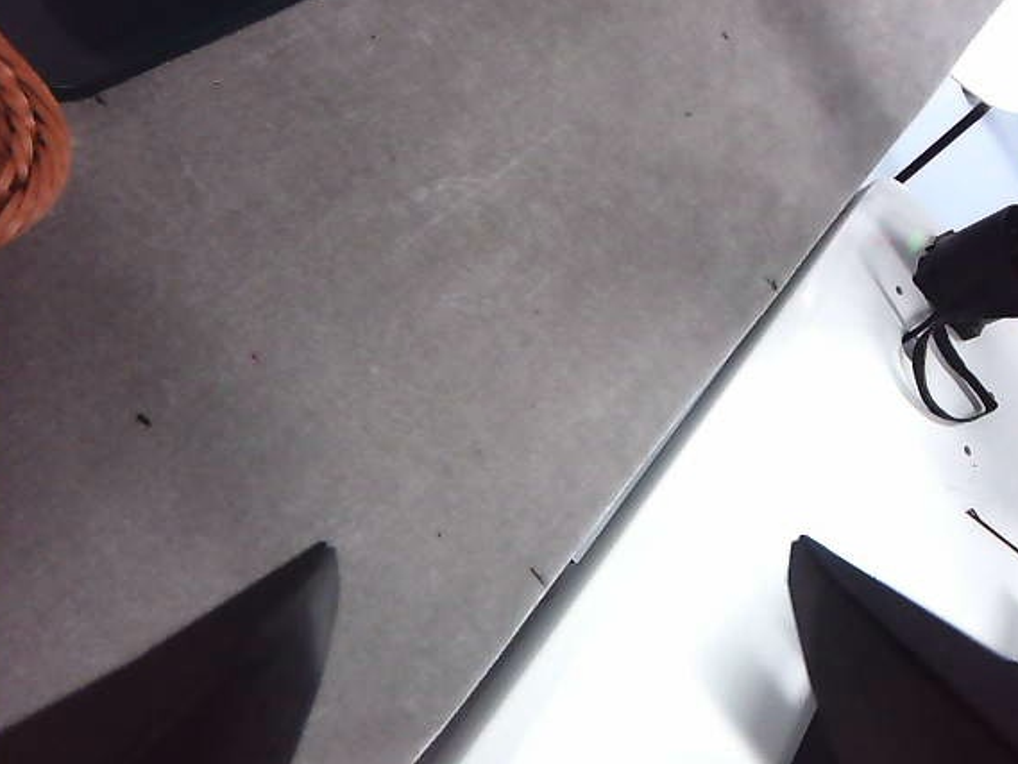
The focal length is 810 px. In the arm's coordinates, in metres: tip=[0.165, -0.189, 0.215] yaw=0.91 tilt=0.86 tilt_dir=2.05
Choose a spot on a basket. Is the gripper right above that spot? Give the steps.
Basket: at (25, 142)
Going straight down, the gripper lands at: (325, 650)
Gap right in the picture ≈ -0.108 m
Gap up in the picture ≈ 0.125 m
Picture right, in the arm's axes = (cos(yaw), sin(yaw)) = (cos(0.91), sin(0.91)) = (0.614, 0.790)
Picture up, in the arm's axes = (-sin(yaw), cos(yaw)) = (-0.790, 0.614)
Move = gap right × picture right + gap up × picture up = -0.108 × (0.614, 0.790) + 0.125 × (-0.790, 0.614) = (-0.165, -0.009) m
Target = tip + move = (0.165, -0.189) + (-0.165, -0.009) = (0.000, -0.198) m
Distance to move = √((-0.165)² + (-0.009)²) = 0.165 m
Lined up (within 0.02 m)? 0.165 ≥ 0.02, so no
